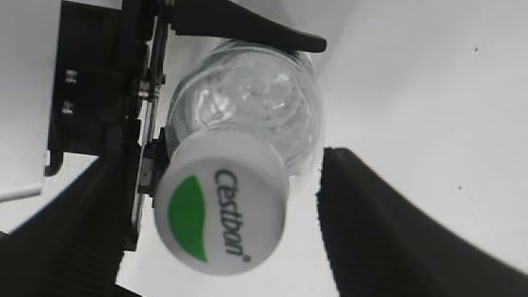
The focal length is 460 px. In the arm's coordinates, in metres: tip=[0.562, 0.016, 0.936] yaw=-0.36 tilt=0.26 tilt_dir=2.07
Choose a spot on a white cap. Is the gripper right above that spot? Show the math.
White cap: pixel (221, 194)
Going straight down, the gripper lands at: (224, 184)
Offset right in the picture ≈ 0.002 m
Offset up in the picture ≈ 0.006 m (measured parallel to the ground, though from here the point appears below the landing spot)
Picture right, in the arm's axes = (cos(yaw), sin(yaw)) = (cos(-0.36), sin(-0.36)) = (0.936, -0.352)
Picture up, in the arm's axes = (-sin(yaw), cos(yaw)) = (0.352, 0.936)
Move = offset right × picture right + offset up × picture up = 0.002 × (0.936, -0.352) + 0.006 × (0.352, 0.936) = (0.004, 0.005) m
New position = tip + move = (0.562, 0.016) + (0.004, 0.005) = (0.566, 0.021) m
Distance to move = √(0.004² + 0.005²) = 0.006 m
Lined up (within 0.02 m)? 0.006 < 0.02, so yes
